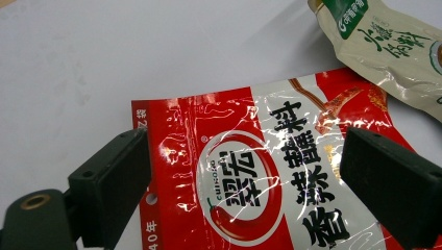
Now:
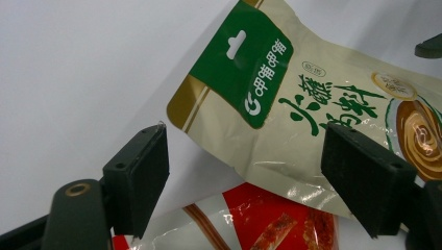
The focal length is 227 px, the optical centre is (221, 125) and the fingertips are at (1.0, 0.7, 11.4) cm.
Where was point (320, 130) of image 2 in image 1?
[383, 50]
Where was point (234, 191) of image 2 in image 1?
[322, 74]
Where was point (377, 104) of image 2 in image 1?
[425, 42]
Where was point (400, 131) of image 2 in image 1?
[440, 55]
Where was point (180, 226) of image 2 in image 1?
[286, 89]
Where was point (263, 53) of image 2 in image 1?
[349, 2]
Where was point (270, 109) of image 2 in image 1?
[352, 32]
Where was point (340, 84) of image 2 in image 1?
[399, 31]
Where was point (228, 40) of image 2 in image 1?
out of view
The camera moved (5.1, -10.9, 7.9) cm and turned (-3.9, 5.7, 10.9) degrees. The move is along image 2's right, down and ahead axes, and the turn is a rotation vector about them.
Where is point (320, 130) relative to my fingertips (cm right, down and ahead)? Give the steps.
In image 1: (383, 50)
Lens distortion: small
With the camera's turn undone = (383, 50) rotated by (3.9, -5.7, -10.9) degrees = (338, 11)
Disparity in y = 11 − 130 = -119 px
Pixels from centre = 11 − 125 = -114 px
Depth = (focal length × move down − pixels from centre × move ahead) / disparity = (227 × (-10.9) − (-114) × 7.9) / (-119) = (-2474.3 − (-900.6)) / (-119) = -1573.7 / (-119) = 13.2 cm
Right of the camera = (x − centre x) × depth / focal length = (320 − 221) × 13.2 / 227 = 5.8 cm
Down from the camera = (y − centre y) × depth / focal length = (130 − 125) × 13.2 / 227 = 0.3 cm
From the fingertips = (right, down, depth) − fingertips = (5.8, 0.3, 13.2) − (1.0, 0.7, 11.4) = (4.8, -0.4, 1.8) cm
Would closing now pinch that exact spot? no
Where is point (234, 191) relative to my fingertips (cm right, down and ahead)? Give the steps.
In image 1: (322, 74)
Lens distortion: small
With the camera's turn undone = (322, 74) rotated by (3.9, -5.7, -10.9) degrees = (285, 44)
Disparity in y = 44 − 191 = -147 px
Pixels from centre = 44 − 125 = -81 px
Depth = (focal length × move down − pixels from centre × move ahead) / disparity = (227 × (-10.9) − (-81) × 7.9) / (-147) = (-2474.3 − (-639.9)) / (-147) = -1834.4 / (-147) = 12.5 cm
Right of the camera = (x − centre x) × depth / focal length = (234 − 221) × 12.5 / 227 = 0.7 cm
Down from the camera = (y − centre y) × depth / focal length = (191 − 125) × 12.5 / 227 = 3.6 cm
From the fingertips = (right, down, depth) − fingertips = (0.7, 3.6, 12.5) − (1.0, 0.7, 11.4) = (-0.3, 2.9, 1.1) cm
Would closing now pinch that exact spot? no
